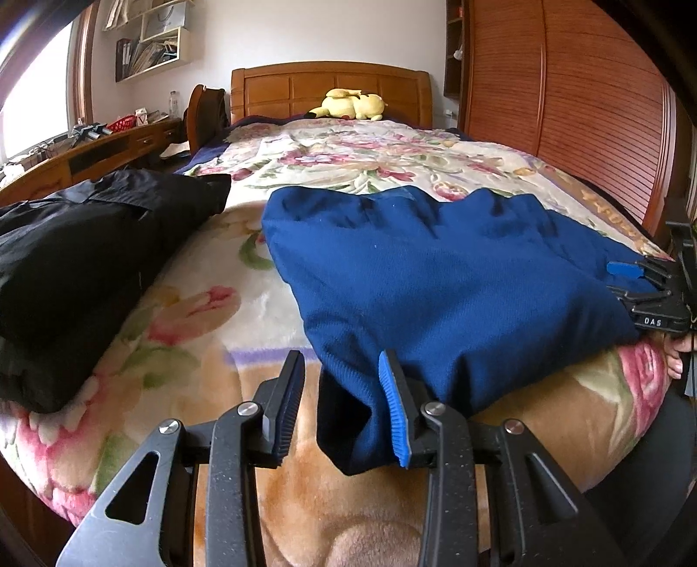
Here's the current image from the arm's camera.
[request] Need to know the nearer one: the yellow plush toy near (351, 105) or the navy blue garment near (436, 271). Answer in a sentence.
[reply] From the camera's viewpoint, the closer of the yellow plush toy near (351, 105) and the navy blue garment near (436, 271) is the navy blue garment.
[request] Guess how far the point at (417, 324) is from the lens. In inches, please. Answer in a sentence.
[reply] From the lens, the point at (417, 324) is about 5.3 in away.
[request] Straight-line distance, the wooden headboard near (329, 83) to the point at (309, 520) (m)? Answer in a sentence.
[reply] The wooden headboard near (329, 83) and the point at (309, 520) are 2.012 m apart.
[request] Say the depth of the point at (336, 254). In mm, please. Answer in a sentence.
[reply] Relative to the camera, the point at (336, 254) sits at a depth of 170 mm.
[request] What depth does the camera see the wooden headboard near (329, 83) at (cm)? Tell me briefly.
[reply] The wooden headboard near (329, 83) sits 141.4 cm from the camera.
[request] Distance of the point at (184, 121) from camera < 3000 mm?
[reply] yes
